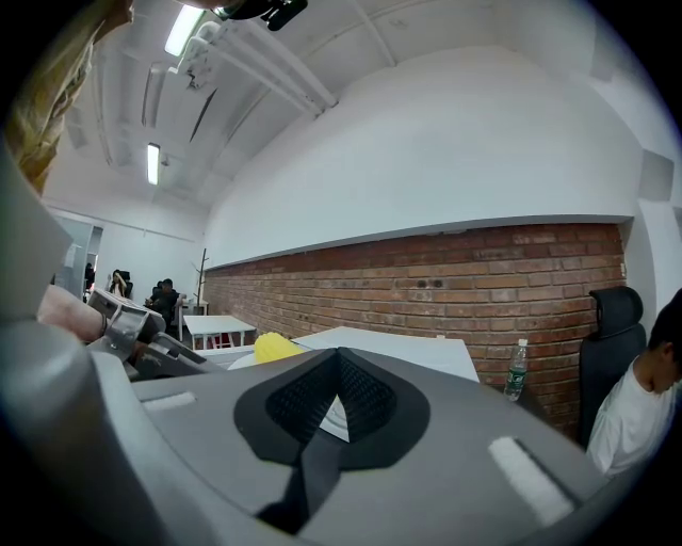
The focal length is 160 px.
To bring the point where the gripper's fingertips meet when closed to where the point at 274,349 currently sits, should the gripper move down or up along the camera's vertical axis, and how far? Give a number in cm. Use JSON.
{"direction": "down", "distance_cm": 4.9}

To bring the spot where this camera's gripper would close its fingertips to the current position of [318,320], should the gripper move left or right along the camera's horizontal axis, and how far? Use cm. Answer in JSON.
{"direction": "left", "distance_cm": 14.2}

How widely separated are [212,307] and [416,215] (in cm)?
346.4

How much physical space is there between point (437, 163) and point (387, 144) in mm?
312

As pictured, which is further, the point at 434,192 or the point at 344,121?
the point at 344,121

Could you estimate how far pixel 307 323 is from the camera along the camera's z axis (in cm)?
104.5

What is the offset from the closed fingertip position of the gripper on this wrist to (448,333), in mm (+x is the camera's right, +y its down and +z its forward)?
(457, 212, 476)

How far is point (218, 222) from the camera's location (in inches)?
97.30

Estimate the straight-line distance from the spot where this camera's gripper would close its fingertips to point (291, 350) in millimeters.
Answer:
107

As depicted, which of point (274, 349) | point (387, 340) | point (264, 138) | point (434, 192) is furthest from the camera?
point (264, 138)

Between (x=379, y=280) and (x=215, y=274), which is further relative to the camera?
(x=215, y=274)

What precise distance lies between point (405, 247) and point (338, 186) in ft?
1.704

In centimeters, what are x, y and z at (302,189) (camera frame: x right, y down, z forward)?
(-28.3, -58.5, 107.3)

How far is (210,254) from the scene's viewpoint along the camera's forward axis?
2560 millimetres

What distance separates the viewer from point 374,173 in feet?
2.442

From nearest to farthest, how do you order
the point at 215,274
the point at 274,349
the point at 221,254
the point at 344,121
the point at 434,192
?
the point at 274,349, the point at 434,192, the point at 344,121, the point at 221,254, the point at 215,274

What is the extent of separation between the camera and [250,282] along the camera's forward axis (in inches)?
63.14

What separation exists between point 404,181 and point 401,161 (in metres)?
0.127

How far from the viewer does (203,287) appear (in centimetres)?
326.9

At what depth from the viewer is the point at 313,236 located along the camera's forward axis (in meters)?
0.931

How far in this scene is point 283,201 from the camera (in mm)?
1194

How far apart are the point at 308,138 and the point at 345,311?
1.468 m

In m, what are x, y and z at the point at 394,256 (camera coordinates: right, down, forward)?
(0.262, -0.068, 0.764)

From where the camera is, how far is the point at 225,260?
188.0cm

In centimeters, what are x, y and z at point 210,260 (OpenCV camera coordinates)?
(-239.5, -17.7, 247.2)

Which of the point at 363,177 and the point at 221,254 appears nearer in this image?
the point at 363,177

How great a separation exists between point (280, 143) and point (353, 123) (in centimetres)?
107.4
